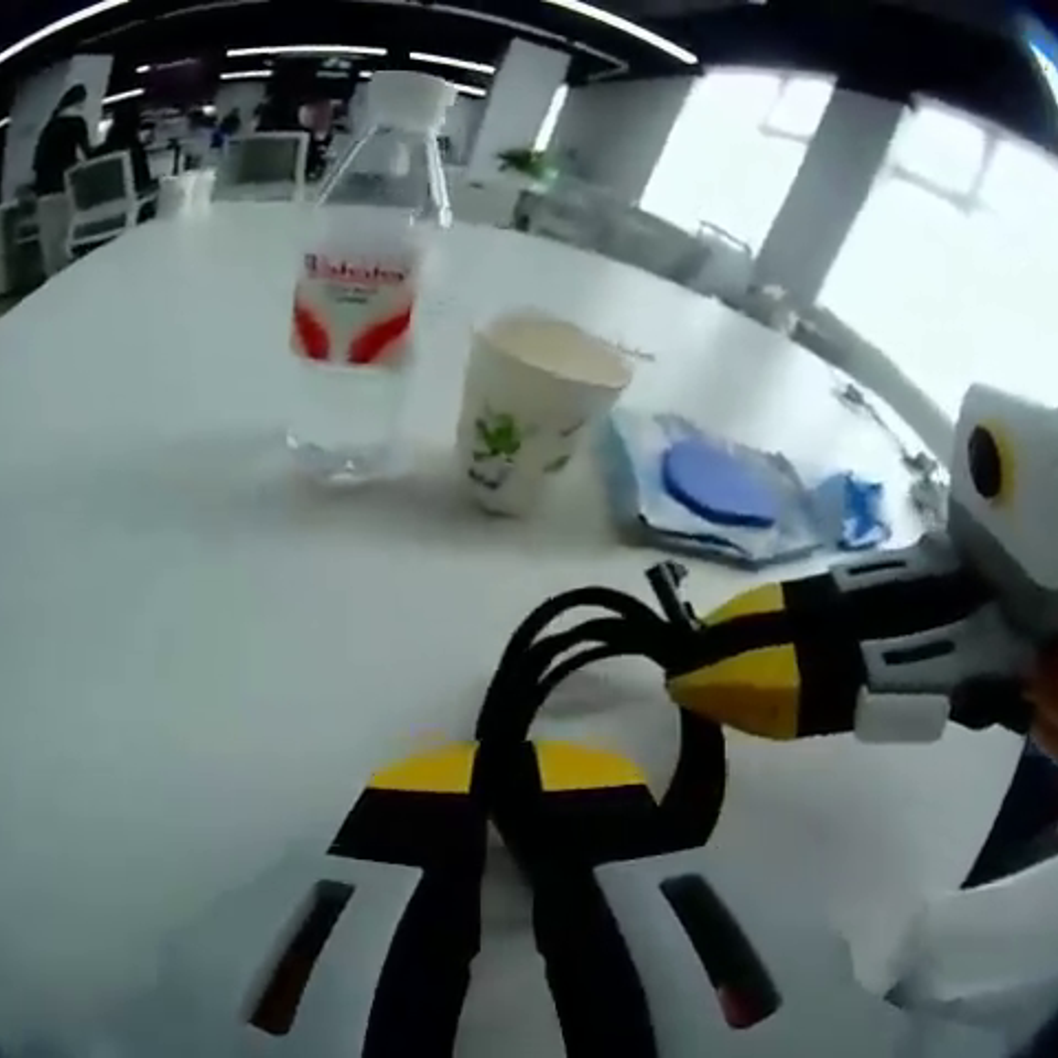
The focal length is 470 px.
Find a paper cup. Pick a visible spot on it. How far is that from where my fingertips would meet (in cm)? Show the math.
Where the fingertips would meet: pixel (481, 725), depth ≈ 12.4 cm
Paper cup: pixel (541, 380), depth ≈ 16.7 cm
Ahead = object depth - fingertip depth = 16.7 - 12.4 = 4.3 cm
Right of the fingertips ≈ 2.1 cm
Down from the fingertips ≈ -11.2 cm
Total distance = √(ahead² + right² + down²) = √(4.3² + 2.1² + (-11.2)²) = 12.2 cm
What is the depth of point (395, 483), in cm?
22.1
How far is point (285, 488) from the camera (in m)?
0.199
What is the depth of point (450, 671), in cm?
16.5
